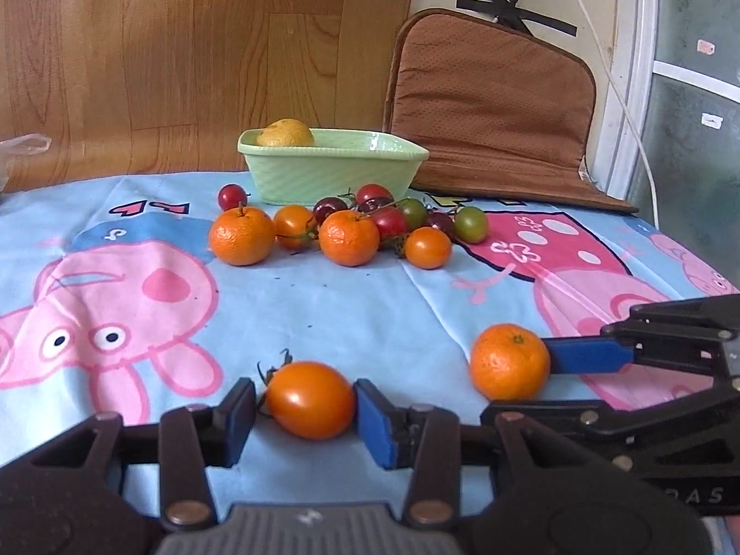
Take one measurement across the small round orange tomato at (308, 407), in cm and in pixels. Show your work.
Physical size ≈ 2.9 cm
Edge pixels: (300, 437), (321, 363)
Size in pixels = √((321 − 300)² + (437 − 363)²) = 77 px
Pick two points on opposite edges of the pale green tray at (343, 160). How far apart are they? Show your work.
Physical size ≈ 15.1 cm
Edge pixels: (248, 167), (419, 166)
Size in pixels = √((419 − 248)² + (167 − 166)²) = 171 px
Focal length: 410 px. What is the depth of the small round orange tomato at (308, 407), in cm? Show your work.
Depth = focal length × physical size / size in pixels = 410 × 2.9 / 77 = 15.4 cm
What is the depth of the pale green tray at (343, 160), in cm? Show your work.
Depth = focal length × physical size / size in pixels = 410 × 15.1 / 171 = 36.2 cm
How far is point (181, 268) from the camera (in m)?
0.25
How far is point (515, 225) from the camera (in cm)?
35.0
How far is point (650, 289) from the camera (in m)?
0.26
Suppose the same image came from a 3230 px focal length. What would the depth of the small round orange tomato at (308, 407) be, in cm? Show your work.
Depth = focal length × physical size / size in pixels = 3230 × 2.9 / 77 = 121.6 cm
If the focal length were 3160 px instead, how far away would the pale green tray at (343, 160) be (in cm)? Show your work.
Depth = focal length × physical size / size in pixels = 3160 × 15.1 / 171 = 279.0 cm
